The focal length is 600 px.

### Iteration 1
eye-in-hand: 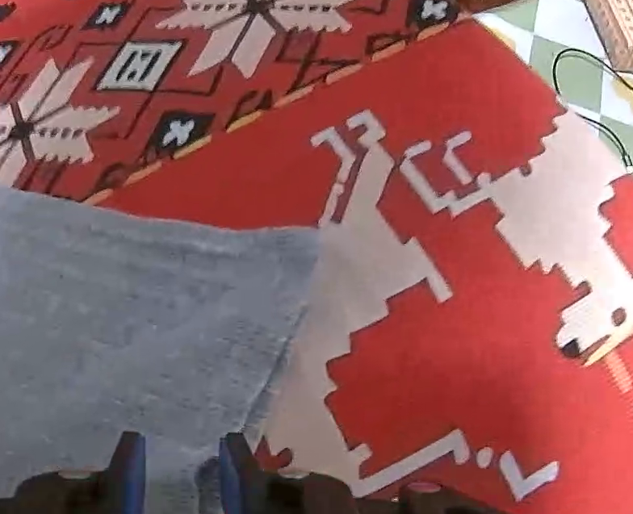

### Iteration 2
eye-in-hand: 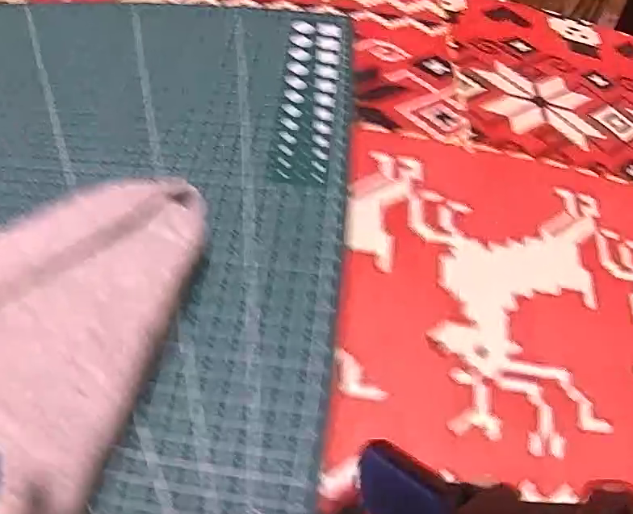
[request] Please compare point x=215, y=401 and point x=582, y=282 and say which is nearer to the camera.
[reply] Point x=215, y=401.

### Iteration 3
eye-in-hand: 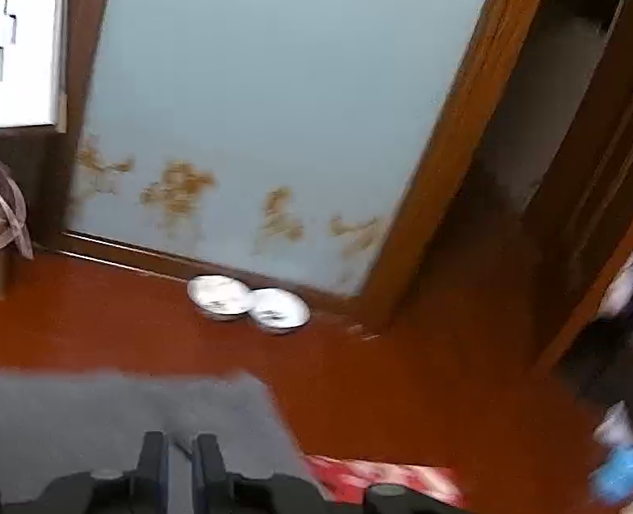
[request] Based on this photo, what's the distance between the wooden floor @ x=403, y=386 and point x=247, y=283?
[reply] 40.9 centimeters.
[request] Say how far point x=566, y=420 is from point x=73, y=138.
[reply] 134.4 centimeters.
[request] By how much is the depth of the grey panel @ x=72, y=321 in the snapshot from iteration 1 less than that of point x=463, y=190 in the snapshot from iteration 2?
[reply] 12.9 centimeters.
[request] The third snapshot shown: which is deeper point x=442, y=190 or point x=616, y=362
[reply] Point x=616, y=362.
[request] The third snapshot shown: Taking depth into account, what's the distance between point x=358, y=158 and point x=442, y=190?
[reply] 18.3 centimeters.
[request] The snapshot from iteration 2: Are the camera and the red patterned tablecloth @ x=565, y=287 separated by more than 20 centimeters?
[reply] Yes.
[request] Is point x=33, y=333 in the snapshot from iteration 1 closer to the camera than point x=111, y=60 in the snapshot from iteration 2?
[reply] Yes.
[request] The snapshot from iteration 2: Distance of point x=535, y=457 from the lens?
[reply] 23.9 centimeters.
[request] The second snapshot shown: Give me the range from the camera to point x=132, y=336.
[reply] 21.4 centimeters.
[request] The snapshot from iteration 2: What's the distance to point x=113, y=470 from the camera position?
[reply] 21.4 centimeters.
